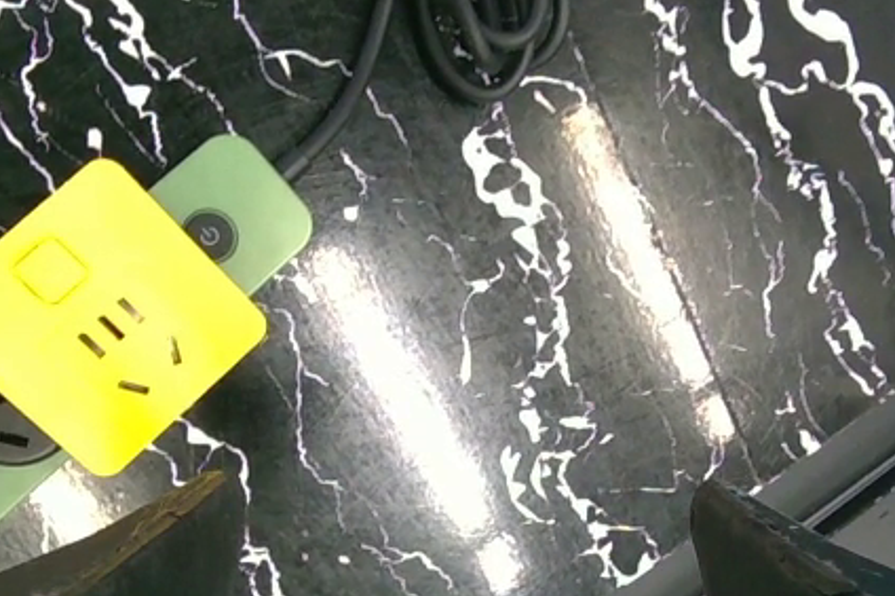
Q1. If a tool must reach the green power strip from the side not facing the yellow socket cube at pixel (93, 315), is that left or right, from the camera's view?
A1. right

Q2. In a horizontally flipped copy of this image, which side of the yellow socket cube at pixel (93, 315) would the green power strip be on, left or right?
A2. left

